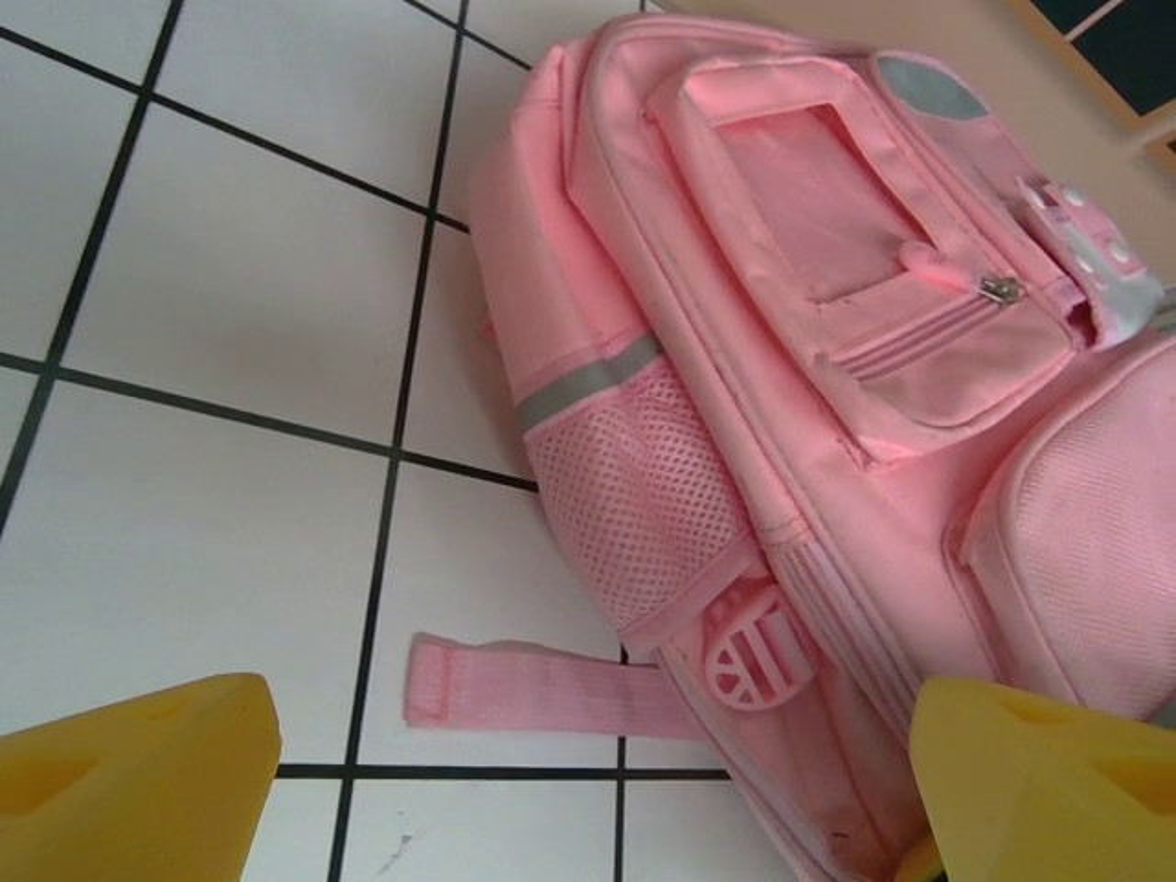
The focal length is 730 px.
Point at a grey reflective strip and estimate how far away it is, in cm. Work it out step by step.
Pixel: (579, 383)
Edges: (519, 418), (658, 343)
Apparent size = √((658 − 519)² + (418 − 343)²) = 158 px
True size ≈ 4.9 cm
Distance = focal length × true size / apparent size = 730 × 4.9 / 158 = 22.6 cm
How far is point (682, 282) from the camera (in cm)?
21.8
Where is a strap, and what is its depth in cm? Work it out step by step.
Pixel: (533, 677)
Edges: (551, 731), (557, 651)
Apparent size = √((557 − 551)² + (731 − 651)²) = 80 px
True size ≈ 2.7 cm
Distance = focal length × true size / apparent size = 730 × 2.7 / 80 = 24.6 cm
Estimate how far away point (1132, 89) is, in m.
0.493
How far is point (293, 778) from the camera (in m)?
0.204
